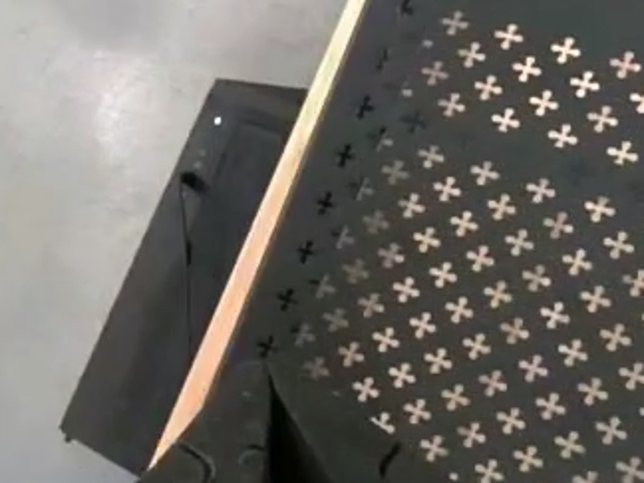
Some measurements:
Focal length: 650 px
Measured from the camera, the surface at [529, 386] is 17.1 centimeters away.
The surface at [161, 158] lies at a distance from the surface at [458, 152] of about 102.7 centimeters.
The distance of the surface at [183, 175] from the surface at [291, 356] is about 48.9 centimeters.
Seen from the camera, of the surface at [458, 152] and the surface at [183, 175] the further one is the surface at [183, 175].
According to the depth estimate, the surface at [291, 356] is 18.0 centimeters from the camera.
